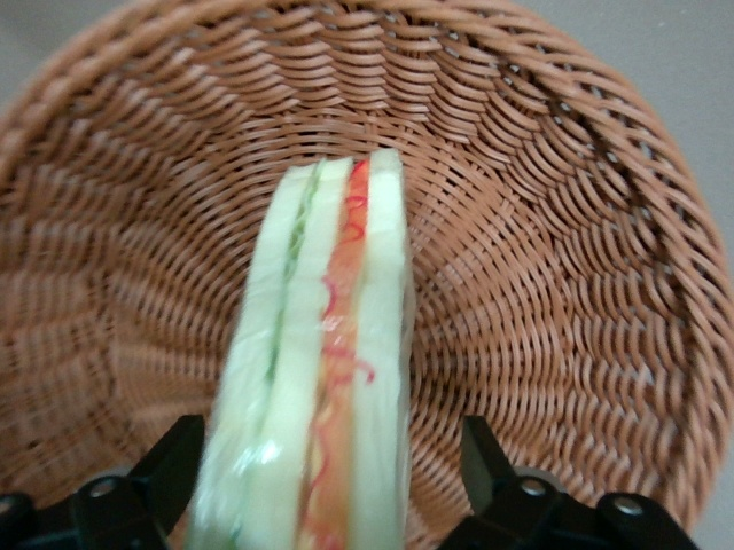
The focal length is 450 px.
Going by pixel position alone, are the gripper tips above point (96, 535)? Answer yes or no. Yes
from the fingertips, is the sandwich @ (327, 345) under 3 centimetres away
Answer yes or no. No
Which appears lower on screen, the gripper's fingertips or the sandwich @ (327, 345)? The gripper's fingertips
